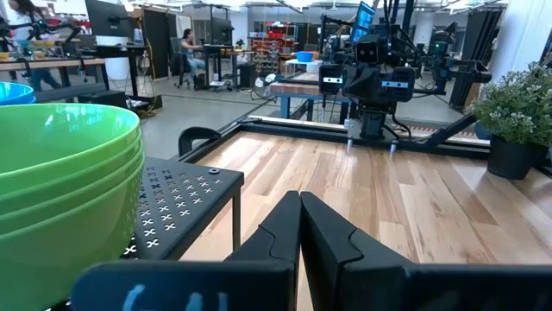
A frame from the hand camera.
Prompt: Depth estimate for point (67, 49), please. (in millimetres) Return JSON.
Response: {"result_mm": 3555}

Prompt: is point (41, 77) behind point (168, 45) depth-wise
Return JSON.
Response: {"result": false}

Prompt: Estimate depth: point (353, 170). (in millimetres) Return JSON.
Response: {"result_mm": 598}

